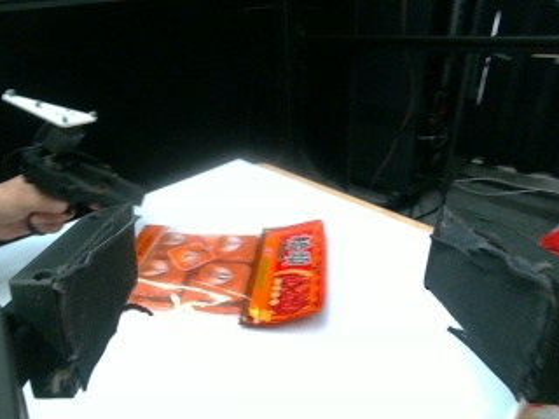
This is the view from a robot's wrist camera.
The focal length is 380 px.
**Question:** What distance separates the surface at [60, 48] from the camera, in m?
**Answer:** Approx. 1.005 m

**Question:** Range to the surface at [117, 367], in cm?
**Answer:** Approx. 35.5 cm

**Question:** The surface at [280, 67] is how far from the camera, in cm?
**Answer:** Approx. 158.0 cm

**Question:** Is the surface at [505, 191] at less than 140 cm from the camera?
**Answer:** No

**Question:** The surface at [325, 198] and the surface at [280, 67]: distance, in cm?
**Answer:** Approx. 109.8 cm

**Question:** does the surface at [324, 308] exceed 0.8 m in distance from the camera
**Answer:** No

